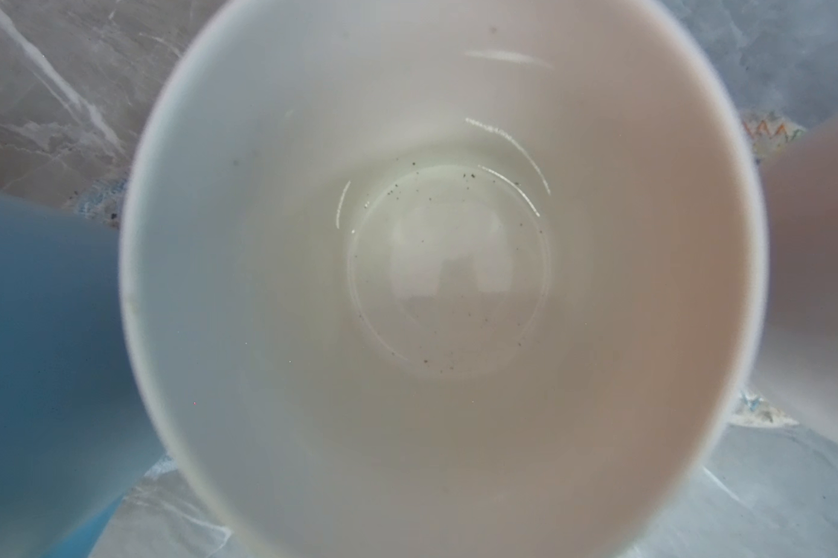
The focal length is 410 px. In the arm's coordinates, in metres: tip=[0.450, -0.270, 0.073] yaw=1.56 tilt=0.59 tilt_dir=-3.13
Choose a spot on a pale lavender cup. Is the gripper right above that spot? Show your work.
Pale lavender cup: pixel (444, 257)
Where the gripper would land: (442, 429)
Gap right in the image ≈ 0.000 m
Gap up in the image ≈ 0.056 m
Image right, in the arm's axes = (cos(yaw), sin(yaw)) = (cos(1.56), sin(1.56)) = (0.011, 1.000)
Image up, in the arm's axes = (-sin(yaw), cos(yaw)) = (-1.000, 0.011)
Move = gap right × image right + gap up × image up = 0.000 × (0.011, 1.000) + 0.056 × (-1.000, 0.011) = (-0.056, 0.001) m
Goal = tip + move = (0.450, -0.270) + (-0.056, 0.001) = (0.394, -0.269) m
Distance to move = √((-0.056)² + 0.001²) = 0.056 m
Lined up (within 0.02 m)? 0.056 ≥ 0.02, so no
